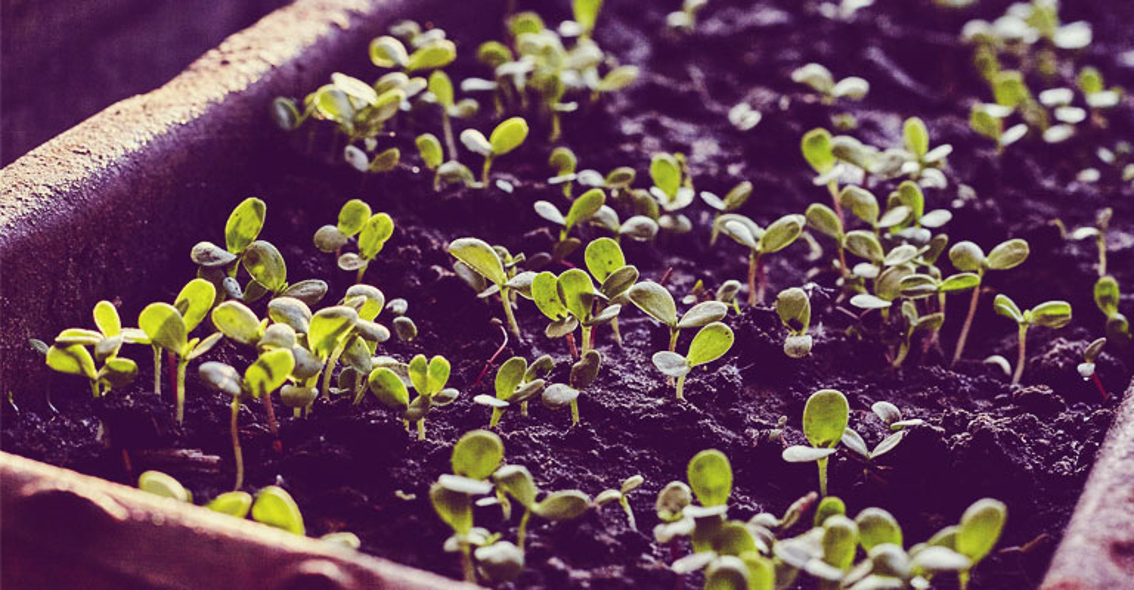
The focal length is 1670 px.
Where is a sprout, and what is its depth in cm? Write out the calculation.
Position in the image: (464, 488)
Endpoints: (465, 580), (477, 431)
Size in the image = √((477 - 465)² + (580 - 431)²) = 149 px
Physical size ≈ 4.0 cm
Depth = focal length · physical size / size in the image = 1670 · 4.0 / 149 = 44.8 cm
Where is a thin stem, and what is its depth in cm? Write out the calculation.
Position in the image: (236, 443)
Endpoints: (234, 397), (238, 488)
Size in the image = √((238 - 234)² + (488 - 397)²) = 91 px
Physical size ≈ 2.6 cm
Depth = focal length · physical size / size in the image = 1670 · 2.6 / 91 = 47.7 cm
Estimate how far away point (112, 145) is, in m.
0.55
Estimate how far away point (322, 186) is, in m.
0.60
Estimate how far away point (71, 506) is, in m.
0.41
